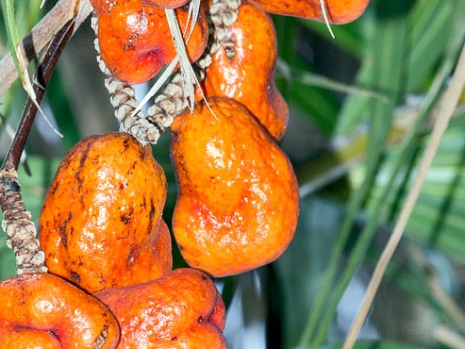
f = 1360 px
[request] Confirm or deny: the lobed fruit located at (230, 190) is wider than 3 centimeters.
Options: No | Yes
[reply] Yes
[request] how long is the lobed fruit located at (230, 190) actually, not in the image
Options: 7 centimeters | 4 centimeters
[reply] 7 centimeters
[request] what depth is the lobed fruit located at (230, 190) at
Options: 86 centimeters | 51 centimeters
[reply] 51 centimeters
